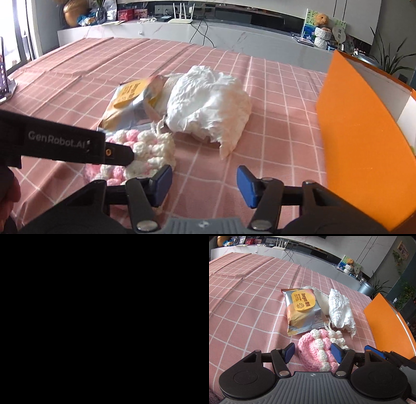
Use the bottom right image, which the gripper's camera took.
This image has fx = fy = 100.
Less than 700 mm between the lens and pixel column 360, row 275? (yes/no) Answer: no
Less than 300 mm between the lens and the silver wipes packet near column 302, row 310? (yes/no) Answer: yes
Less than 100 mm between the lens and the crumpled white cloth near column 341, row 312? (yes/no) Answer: no
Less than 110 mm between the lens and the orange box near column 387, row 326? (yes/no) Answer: no
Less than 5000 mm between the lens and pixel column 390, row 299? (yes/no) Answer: yes
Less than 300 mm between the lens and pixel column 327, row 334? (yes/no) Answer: yes
